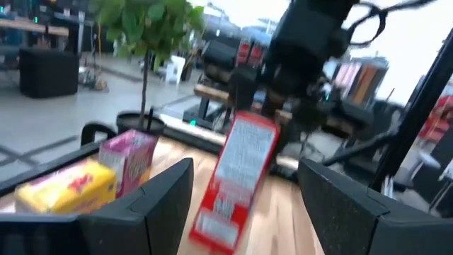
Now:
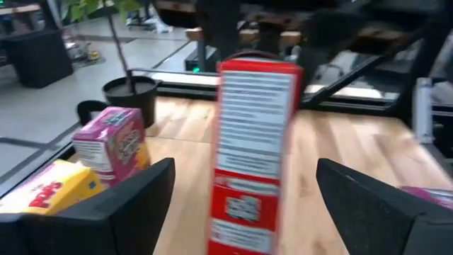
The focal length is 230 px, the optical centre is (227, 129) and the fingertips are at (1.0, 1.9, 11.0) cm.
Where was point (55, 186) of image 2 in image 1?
[88, 178]
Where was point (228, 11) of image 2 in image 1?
[250, 85]
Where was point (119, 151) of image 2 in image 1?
[132, 168]
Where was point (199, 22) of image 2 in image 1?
[229, 87]
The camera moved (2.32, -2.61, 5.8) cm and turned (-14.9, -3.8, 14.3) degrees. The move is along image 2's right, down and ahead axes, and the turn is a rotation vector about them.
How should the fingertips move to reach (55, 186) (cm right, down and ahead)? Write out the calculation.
Match in image 1: (88, 178)
Lens distortion: small
Corrected for the turn = (88, 178) rotated by (14.9, 3.8, -14.3) degrees = (121, 146)
Disparity in x = 121 − 55 = 66 px
Pixels from centre = 121 − 227 = -106 px
Depth = (focal length × move right − pixels from centre × move ahead) ÷ disparity = (230 × 2.32 − (-106) × 5.8) ÷ 66 = (533.6 − (-614.8)) ÷ 66 = 1148.4 ÷ 66 = 17.4 cm
Right of the camera ≈ -13.2 cm
Down from the camera ≈ 4.4 cm
From the fingertips = (right, down, depth) − fingertips = (-13.2, 4.4, 17.4) − (1.0, 1.9, 11.0) = (-14.2, 2.5, 6.4) cm
If I closed now, would that point be between the fingertips? no
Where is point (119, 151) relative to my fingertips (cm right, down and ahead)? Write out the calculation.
Match in image 1: (132, 168)
Lens distortion: small
Corrected for the turn = (132, 168) rotated by (14.9, 3.8, -14.3) degrees = (156, 128)
Disparity in x = 156 − 119 = 37 px
Pixels from centre = 156 − 227 = -71 px
Depth = (focal length × move right − pixels from centre × move ahead) ÷ disparity = (230 × 2.32 − (-71) × 5.8) ÷ 37 = (533.6 − (-411.8)) ÷ 37 = 945.4 ÷ 37 = 25.6 cm
Right of the camera = (x − centre x) × depth ÷ focal length = (119 − 227) × 25.6 ÷ 230 = -12.0 cm
Down from the camera = (y − centre y) × depth ÷ focal length = (151 − 129) × 25.6 ÷ 230 = 2.4 cm
From the fingertips = (right, down, depth) − fingertips = (-12.0, 2.4, 25.6) − (1.0, 1.9, 11.0) = (-13.0, 0.5, 14.6) cm
If I closed now, would that point be between the fingertips? no
